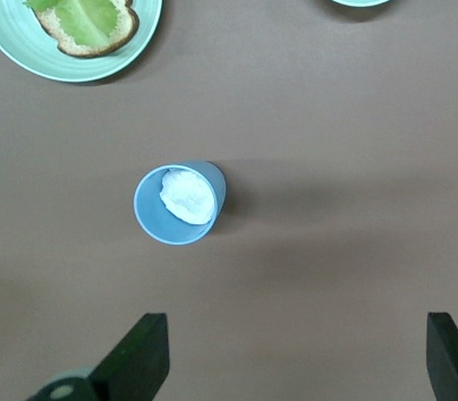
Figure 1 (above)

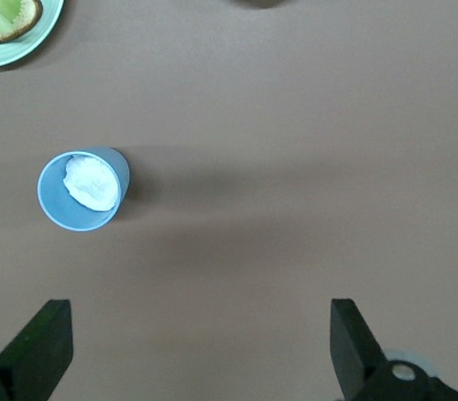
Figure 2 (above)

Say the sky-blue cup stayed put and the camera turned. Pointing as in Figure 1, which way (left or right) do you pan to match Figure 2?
right
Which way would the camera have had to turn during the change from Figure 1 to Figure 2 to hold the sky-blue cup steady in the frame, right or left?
left
